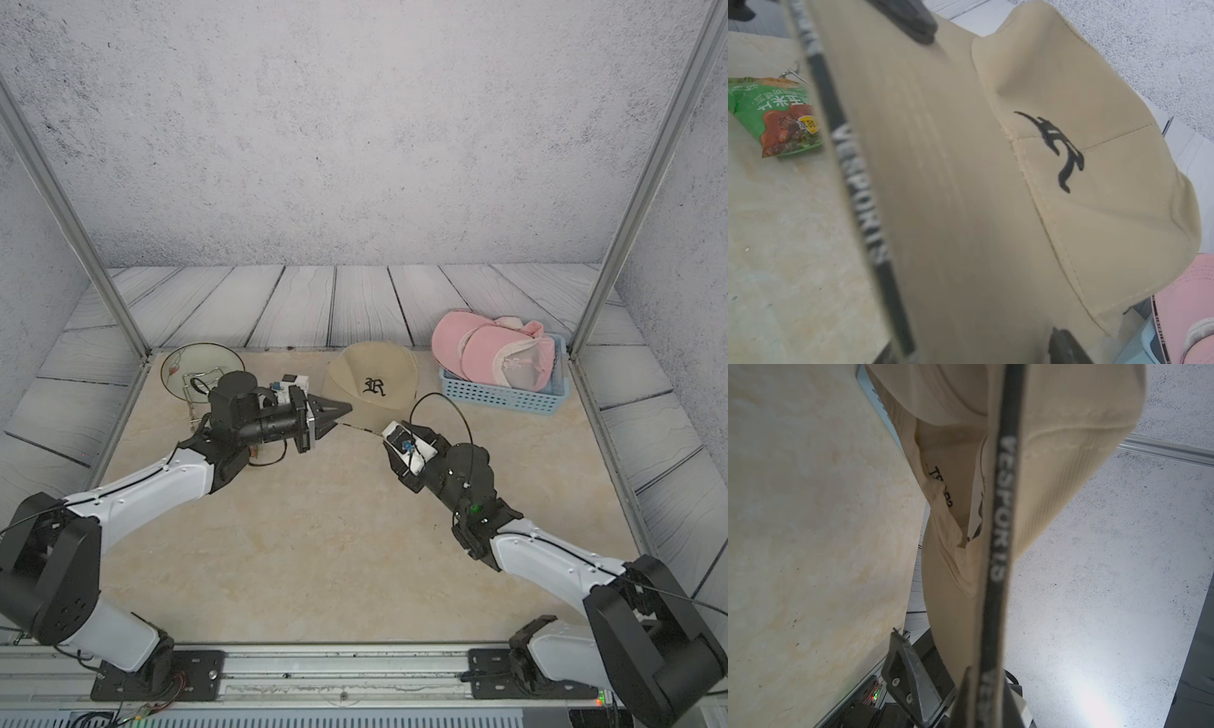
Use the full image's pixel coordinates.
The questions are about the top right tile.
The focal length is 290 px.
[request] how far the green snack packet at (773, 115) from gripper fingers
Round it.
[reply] 35 cm
